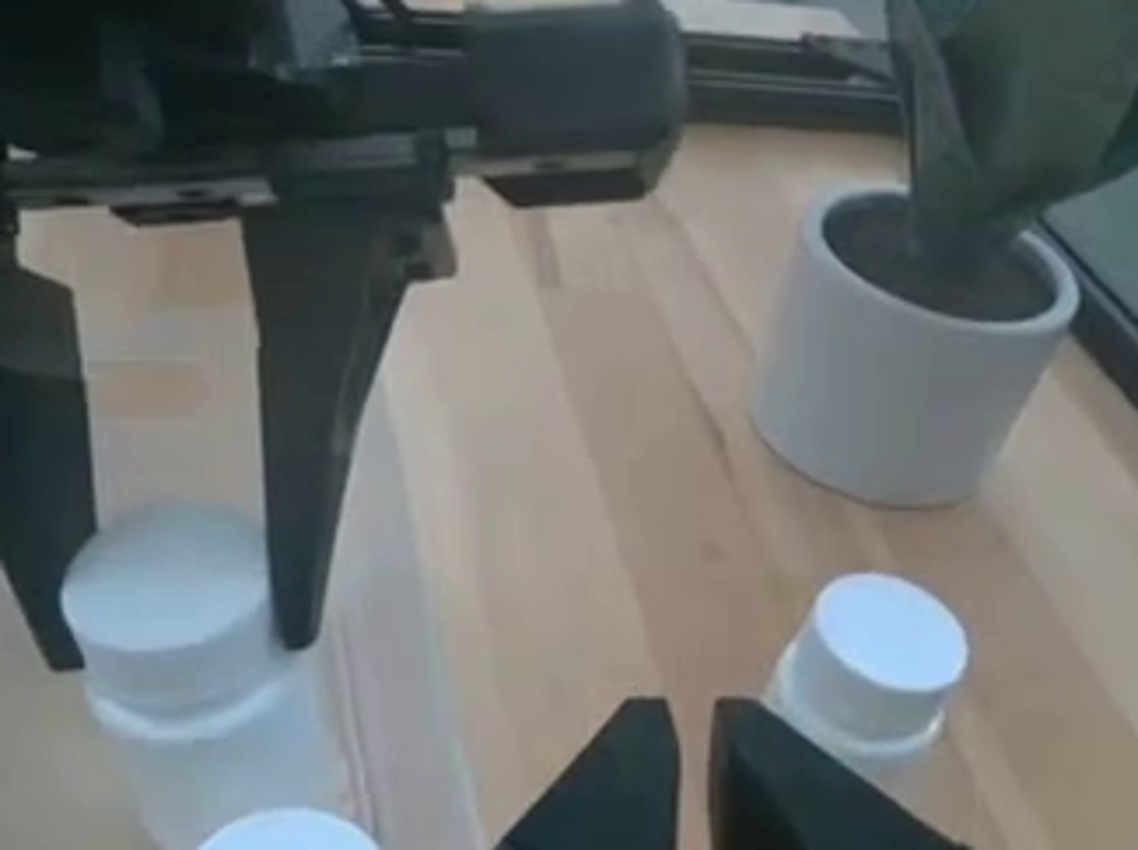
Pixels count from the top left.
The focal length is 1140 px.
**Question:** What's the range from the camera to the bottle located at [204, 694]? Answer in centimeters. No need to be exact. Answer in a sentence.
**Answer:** The bottle located at [204, 694] has a depth from the camera of 19 centimeters.

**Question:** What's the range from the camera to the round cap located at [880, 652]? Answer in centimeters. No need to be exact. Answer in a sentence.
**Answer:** The round cap located at [880, 652] has a depth from the camera of 25 centimeters.

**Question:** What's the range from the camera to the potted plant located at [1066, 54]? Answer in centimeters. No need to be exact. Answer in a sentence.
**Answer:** The potted plant located at [1066, 54] has a depth from the camera of 28 centimeters.

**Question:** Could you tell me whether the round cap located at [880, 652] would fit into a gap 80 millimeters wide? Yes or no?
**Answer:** yes

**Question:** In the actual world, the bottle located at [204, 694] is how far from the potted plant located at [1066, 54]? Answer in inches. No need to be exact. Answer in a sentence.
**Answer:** The distance from the bottle located at [204, 694] to the potted plant located at [1066, 54] is 10 inches.

